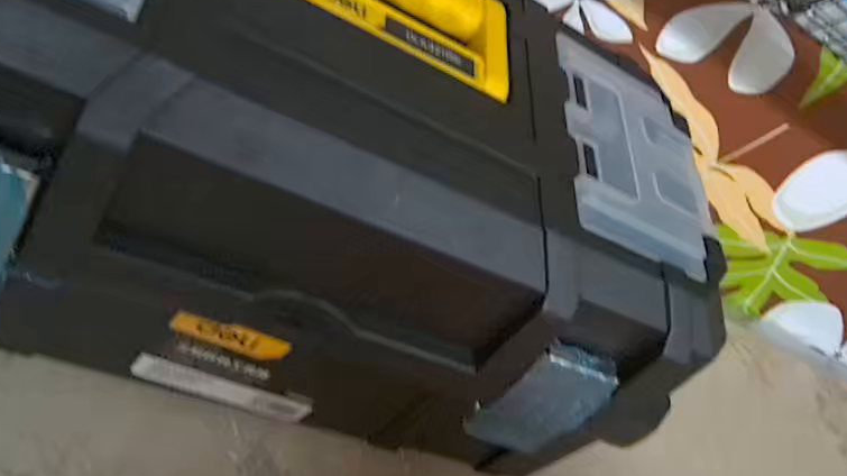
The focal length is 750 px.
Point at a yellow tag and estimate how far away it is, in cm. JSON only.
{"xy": [264, 348], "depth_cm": 33.6}
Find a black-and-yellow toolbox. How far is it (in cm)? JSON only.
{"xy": [76, 91], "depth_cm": 23.7}
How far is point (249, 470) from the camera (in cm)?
37.3
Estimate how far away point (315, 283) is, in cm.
30.5
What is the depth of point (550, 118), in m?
0.369
